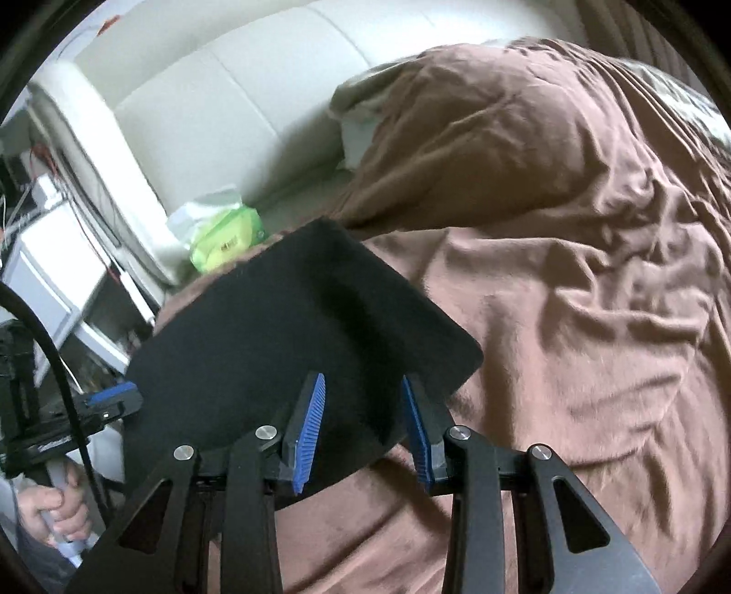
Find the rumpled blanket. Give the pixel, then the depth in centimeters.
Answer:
[594,274], 17.8 centimeters

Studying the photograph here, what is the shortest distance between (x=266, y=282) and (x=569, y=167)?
298 millimetres

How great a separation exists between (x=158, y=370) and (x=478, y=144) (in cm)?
35.2

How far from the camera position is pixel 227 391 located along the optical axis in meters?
0.176

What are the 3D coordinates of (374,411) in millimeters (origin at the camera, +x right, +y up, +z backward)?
(7, -56, -154)

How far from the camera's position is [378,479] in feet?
0.476

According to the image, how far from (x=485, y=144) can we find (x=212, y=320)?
295mm

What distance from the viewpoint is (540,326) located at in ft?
0.553

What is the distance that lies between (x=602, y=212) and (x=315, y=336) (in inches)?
10.67

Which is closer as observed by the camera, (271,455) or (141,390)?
(271,455)

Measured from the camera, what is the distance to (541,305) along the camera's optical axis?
178mm

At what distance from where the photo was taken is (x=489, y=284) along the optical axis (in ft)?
0.674

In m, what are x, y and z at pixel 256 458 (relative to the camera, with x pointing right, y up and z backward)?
(-0.028, -0.040, -0.067)

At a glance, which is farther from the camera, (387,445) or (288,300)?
(288,300)

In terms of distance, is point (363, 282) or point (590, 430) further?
point (363, 282)

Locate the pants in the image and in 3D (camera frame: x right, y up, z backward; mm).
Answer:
(293, 320), at (-50, -8, -207)

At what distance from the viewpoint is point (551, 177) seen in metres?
0.207

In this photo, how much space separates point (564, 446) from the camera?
0.122 metres

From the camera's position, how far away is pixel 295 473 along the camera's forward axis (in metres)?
0.068
